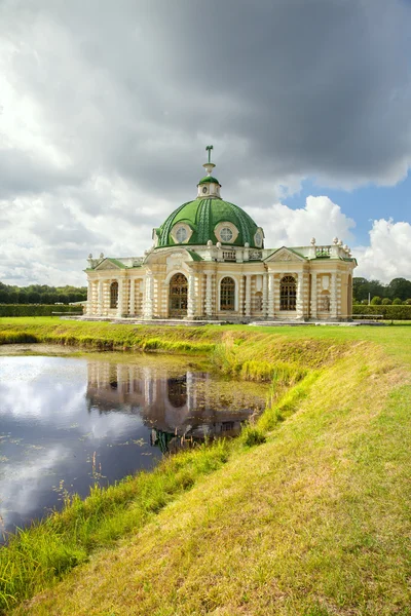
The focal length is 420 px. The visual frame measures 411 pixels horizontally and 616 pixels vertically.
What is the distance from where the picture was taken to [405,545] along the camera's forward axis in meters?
4.44

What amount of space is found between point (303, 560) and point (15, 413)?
12195 millimetres

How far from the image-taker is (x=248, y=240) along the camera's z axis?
4253 cm

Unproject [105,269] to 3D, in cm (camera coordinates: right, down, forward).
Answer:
(-1110, -427, 4603)

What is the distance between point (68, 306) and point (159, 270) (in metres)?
22.2

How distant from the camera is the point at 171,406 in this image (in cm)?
1541

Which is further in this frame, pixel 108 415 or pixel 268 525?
pixel 108 415

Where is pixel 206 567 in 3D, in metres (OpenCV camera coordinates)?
(0.01, 2.96, 4.74)

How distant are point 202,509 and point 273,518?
128cm

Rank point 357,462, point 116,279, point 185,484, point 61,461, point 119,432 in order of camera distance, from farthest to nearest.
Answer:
point 116,279
point 119,432
point 61,461
point 185,484
point 357,462

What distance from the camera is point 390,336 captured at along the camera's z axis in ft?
65.7

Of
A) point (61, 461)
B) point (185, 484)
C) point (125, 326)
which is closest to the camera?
point (185, 484)

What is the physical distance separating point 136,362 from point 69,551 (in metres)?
18.6

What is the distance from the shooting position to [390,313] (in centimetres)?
4581

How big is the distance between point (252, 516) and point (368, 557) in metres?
1.69

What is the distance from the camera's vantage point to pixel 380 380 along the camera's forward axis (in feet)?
37.2

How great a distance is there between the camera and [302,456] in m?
7.50

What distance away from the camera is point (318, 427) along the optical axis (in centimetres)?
909

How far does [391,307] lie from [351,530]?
149ft

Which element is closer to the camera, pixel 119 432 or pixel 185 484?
pixel 185 484

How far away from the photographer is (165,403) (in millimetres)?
15703

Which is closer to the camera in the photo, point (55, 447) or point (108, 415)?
point (55, 447)

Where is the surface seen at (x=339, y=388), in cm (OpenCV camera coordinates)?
(400, 241, 1240)
